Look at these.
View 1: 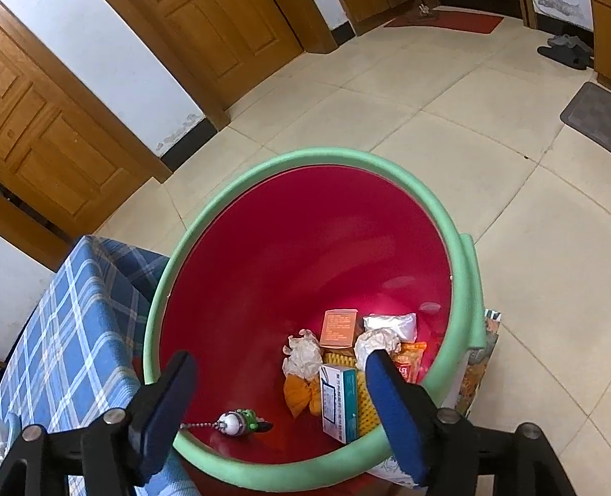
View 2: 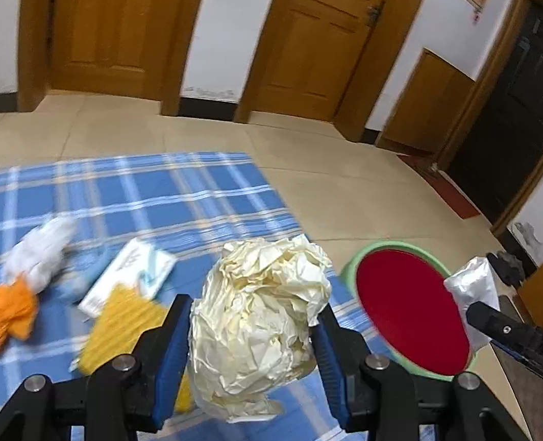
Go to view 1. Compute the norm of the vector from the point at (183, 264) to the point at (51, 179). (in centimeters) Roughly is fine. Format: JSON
{"answer_cm": 193}
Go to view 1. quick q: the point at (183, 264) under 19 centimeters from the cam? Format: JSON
{"answer": false}
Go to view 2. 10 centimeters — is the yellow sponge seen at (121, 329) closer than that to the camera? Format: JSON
{"answer": false}
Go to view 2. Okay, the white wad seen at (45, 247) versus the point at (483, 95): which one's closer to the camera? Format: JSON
{"answer": "white wad seen at (45, 247)"}
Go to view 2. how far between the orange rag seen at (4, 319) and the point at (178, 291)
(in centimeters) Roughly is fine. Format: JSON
{"answer_cm": 16}
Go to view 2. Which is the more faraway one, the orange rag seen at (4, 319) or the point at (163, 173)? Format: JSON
{"answer": "point at (163, 173)"}
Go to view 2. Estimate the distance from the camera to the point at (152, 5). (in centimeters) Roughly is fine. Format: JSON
{"answer_cm": 138}
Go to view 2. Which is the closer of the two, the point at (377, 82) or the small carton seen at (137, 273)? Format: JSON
{"answer": "small carton seen at (137, 273)"}
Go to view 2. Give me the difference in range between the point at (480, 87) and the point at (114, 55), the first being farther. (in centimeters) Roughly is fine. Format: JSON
{"answer_cm": 52}
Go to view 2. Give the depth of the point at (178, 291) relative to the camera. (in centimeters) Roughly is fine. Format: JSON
{"answer_cm": 27}
